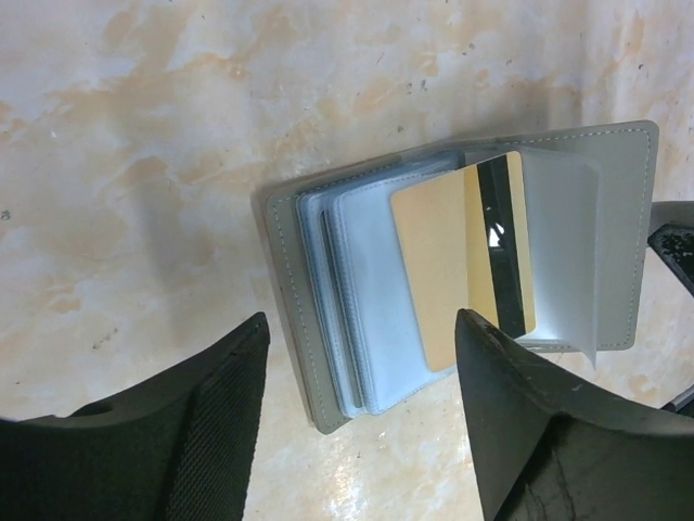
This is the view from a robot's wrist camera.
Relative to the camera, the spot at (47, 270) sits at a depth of 13.6 cm.
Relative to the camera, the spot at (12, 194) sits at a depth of 12.7 cm.
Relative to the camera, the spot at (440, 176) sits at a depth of 17.3 cm.
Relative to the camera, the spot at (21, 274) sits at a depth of 13.3 cm.
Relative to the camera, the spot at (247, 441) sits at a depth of 11.7 cm.
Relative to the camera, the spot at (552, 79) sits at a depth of 21.2 cm.
